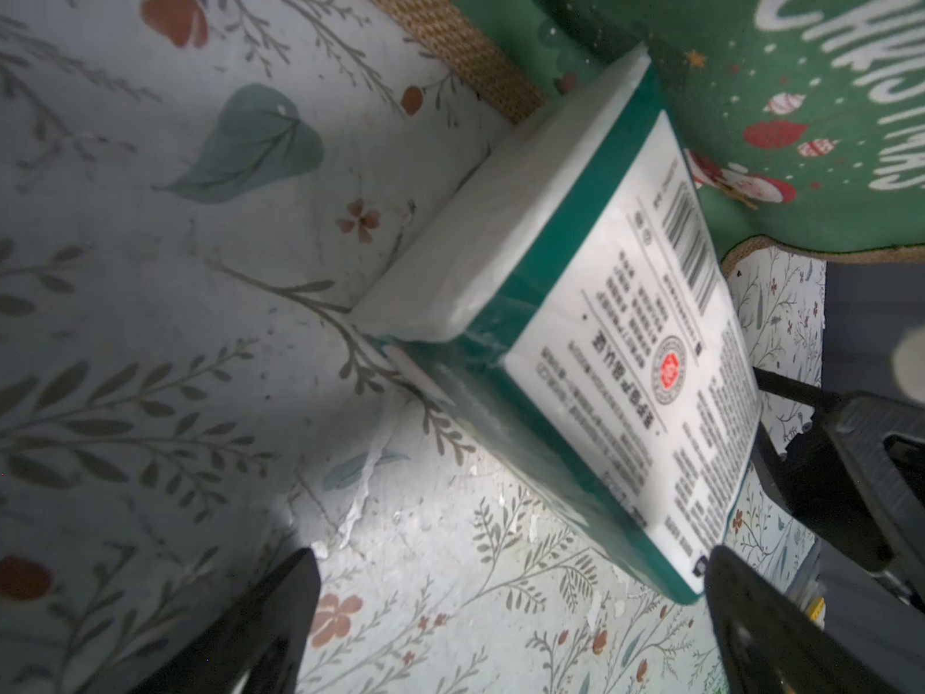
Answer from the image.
offset from gripper axis to the green-white pack: 0.01 meters right, 0.06 meters up
the green-white pack depth value: 0.07 meters
